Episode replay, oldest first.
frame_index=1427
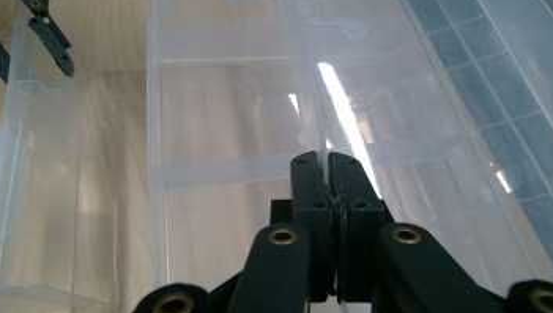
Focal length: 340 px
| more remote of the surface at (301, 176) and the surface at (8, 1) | the surface at (8, 1) |
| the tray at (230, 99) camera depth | 348 mm |
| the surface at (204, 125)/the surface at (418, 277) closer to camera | the surface at (418, 277) |
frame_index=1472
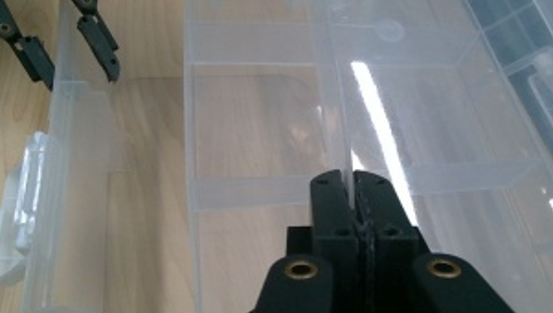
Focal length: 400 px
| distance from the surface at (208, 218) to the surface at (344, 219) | 229 mm |
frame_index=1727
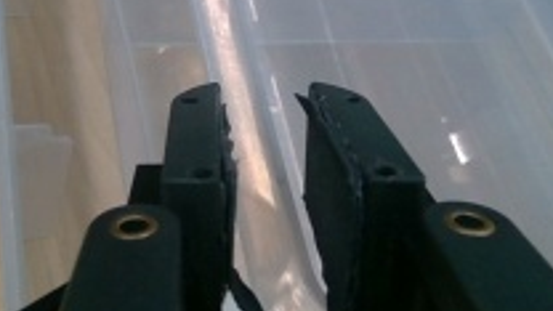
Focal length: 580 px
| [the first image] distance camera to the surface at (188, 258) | 276 mm |
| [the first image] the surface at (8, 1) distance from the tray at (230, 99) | 256 mm |
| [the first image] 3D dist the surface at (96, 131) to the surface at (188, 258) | 144 mm |
